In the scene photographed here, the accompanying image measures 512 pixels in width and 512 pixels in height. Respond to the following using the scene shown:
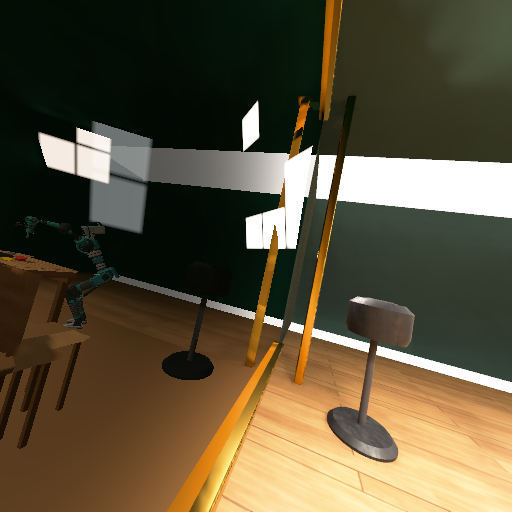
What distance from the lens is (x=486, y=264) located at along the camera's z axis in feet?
15.46

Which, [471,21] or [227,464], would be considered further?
[471,21]

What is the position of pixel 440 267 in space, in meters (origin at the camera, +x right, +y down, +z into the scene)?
(4.474, 0.279, 4.926)

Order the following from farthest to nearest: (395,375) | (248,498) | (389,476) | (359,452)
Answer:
(395,375)
(359,452)
(389,476)
(248,498)

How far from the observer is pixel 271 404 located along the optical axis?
69.96 inches

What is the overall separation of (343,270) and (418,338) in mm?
2273

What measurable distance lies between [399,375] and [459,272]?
3357mm

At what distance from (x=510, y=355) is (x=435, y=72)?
590.0cm

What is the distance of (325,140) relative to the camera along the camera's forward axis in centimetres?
338.9

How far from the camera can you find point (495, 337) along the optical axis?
4.49m

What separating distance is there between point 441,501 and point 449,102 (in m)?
3.63

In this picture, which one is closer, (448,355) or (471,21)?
(471,21)

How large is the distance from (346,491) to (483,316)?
5777 millimetres

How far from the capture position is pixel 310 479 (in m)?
1.17

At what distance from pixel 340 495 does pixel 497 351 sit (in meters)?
5.92

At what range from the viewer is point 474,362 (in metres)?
4.52

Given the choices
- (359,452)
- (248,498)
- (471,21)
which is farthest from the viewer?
(471,21)

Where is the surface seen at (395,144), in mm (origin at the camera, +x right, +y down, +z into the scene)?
(2164, -1729, 3151)

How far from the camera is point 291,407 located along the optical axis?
179.6 cm

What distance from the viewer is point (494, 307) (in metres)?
4.57

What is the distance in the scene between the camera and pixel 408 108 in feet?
8.32

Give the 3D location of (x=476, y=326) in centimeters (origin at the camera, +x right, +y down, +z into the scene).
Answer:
(498.9, 159.5, 459.7)

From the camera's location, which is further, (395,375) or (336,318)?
(336,318)
